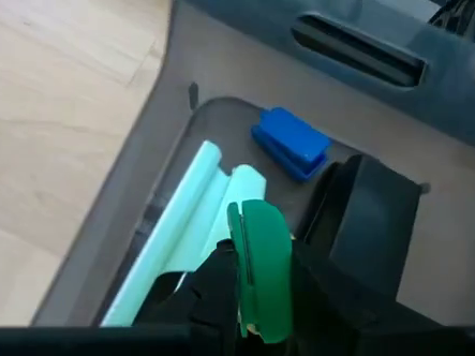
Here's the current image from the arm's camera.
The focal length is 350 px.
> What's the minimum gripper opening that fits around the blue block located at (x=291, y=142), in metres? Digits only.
0.024
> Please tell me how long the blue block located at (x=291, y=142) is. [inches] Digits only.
1.5
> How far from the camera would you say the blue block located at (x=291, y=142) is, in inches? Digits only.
6.6
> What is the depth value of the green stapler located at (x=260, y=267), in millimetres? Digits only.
93
